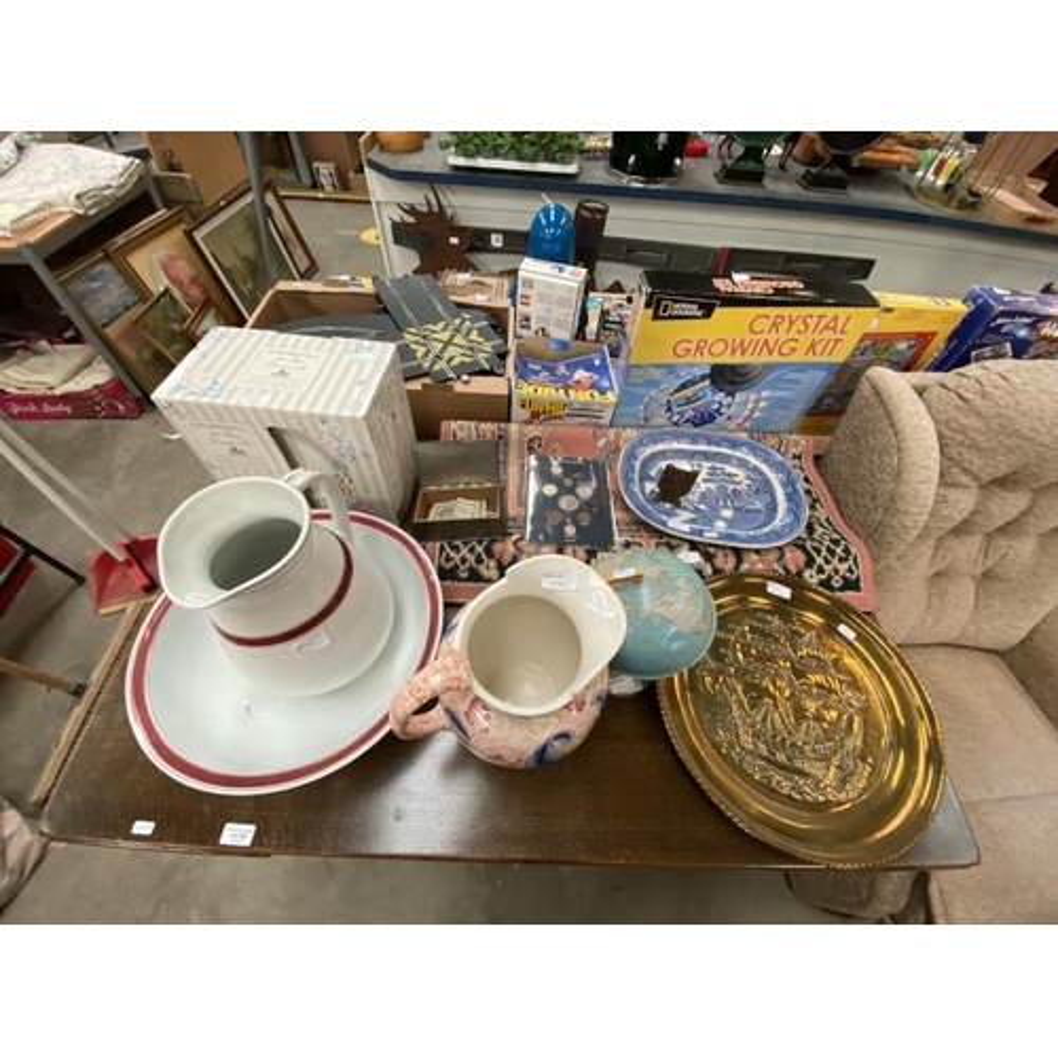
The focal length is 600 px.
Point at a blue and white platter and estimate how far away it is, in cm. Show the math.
Position in the image: (716, 489)
Endpoints: (621, 464), (807, 513)
Span in the image = √((807 - 621)² + (513 - 464)²) = 192 px
True span ≈ 35.3 cm
Depth = focal length × true span / span in the image = 600 × 35.3 / 192 = 110.3 cm
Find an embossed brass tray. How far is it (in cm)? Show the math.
Position in the image: (807, 724)
Endpoints: (709, 582), (906, 847)
Span in the image = √((906 - 709)² + (847 - 582)²) = 330 px
True span ≈ 45.9 cm
Depth = focal length × true span / span in the image = 600 × 45.9 / 330 = 83.5 cm
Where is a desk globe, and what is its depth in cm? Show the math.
Position in the image: (659, 612)
Endpoints: (642, 549), (673, 673)
Span in the image = √((673 - 642)² + (673 - 549)²) = 128 px
True span ≈ 15.9 cm
Depth = focal length × true span / span in the image = 600 × 15.9 / 128 = 74.5 cm
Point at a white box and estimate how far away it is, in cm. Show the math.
Position in the image: (297, 411)
Endpoints: (170, 375), (413, 445)
Span in the image = √((413 - 170)² + (445 - 375)²) = 253 px
True span ≈ 38.0 cm
Depth = focal length × true span / span in the image = 600 × 38.0 / 253 = 90.1 cm
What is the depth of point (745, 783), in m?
0.788
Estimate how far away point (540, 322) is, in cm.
117.6
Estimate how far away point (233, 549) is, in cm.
73.2
